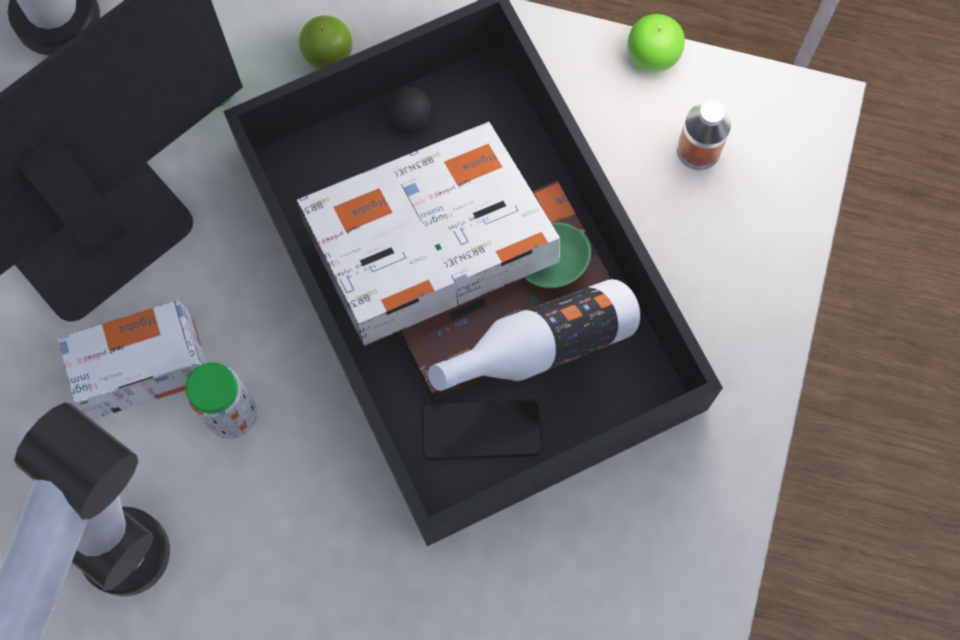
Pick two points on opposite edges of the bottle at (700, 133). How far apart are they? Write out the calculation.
Physical span ~ 5.8 cm
Endpoints: (682, 127), (725, 142)
Span in pixels = sqrt((725 - 682)**2 + (142 - 127)**2) = 46 px
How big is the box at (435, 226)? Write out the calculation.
Physical span ~ 27.5 cm
Endpoints: (328, 273), (528, 187)
Span in pixels = sqrt((528 - 328)**2 + (273 - 187)**2) = 218 px
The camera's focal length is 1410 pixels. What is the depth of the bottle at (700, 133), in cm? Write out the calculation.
Distance = focal length * physical span / span in pixels = 1410 * 5.8 / 46 = 177.8 cm
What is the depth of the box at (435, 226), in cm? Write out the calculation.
Distance = focal length * physical span / span in pixels = 1410 * 27.5 / 218 = 177.9 cm
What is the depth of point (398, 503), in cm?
178.0
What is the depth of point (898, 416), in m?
2.602
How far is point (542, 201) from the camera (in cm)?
184.0
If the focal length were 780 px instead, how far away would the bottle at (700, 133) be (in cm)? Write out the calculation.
Distance = focal length * physical span / span in pixels = 780 * 5.8 / 46 = 98.3 cm
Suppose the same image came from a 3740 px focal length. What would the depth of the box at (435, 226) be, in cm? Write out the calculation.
Distance = focal length * physical span / span in pixels = 3740 * 27.5 / 218 = 471.8 cm
